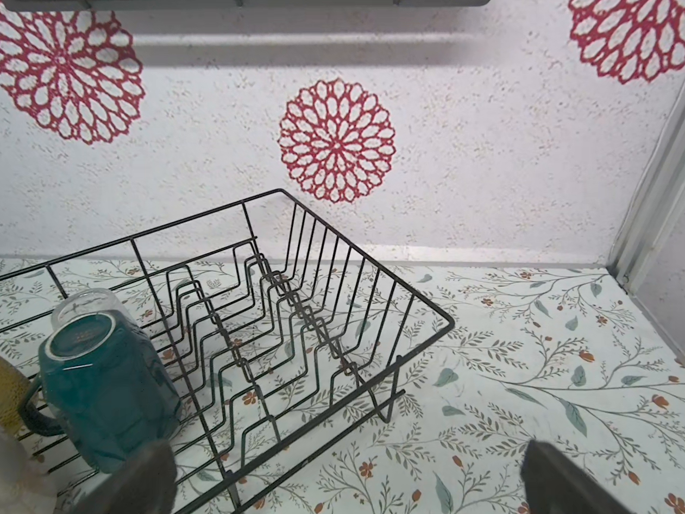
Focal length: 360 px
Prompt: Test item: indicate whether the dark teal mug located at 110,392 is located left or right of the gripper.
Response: Left.

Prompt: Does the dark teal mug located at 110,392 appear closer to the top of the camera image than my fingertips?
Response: Yes.

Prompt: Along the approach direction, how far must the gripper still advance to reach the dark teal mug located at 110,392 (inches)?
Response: Roughly 5.6 in.

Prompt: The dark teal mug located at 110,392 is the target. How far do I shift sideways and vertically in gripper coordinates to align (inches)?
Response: Left by 7.3 in, down by 4.8 in.

